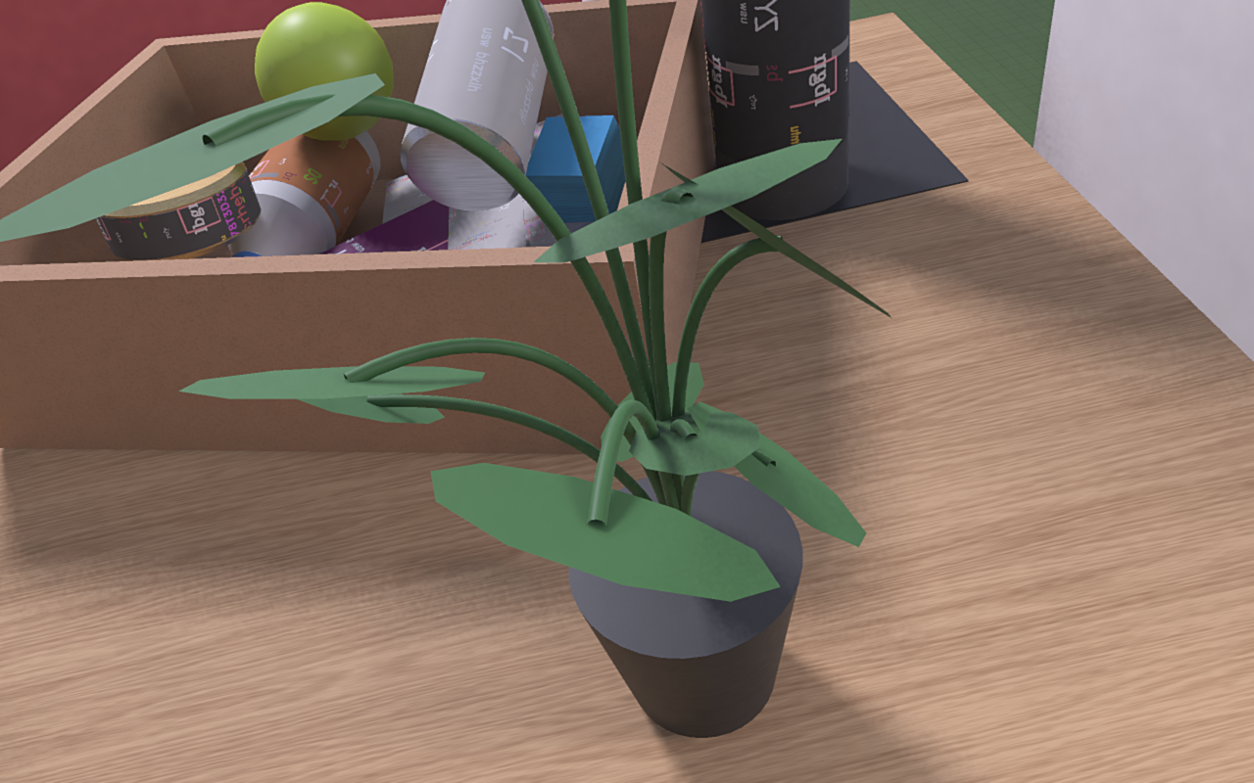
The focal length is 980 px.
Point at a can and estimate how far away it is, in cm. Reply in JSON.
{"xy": [184, 219], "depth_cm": 52.8}
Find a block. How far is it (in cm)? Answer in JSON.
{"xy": [564, 172], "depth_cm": 52.9}
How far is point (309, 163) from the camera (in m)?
0.627
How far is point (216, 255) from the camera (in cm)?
70.6
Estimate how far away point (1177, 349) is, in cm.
50.5
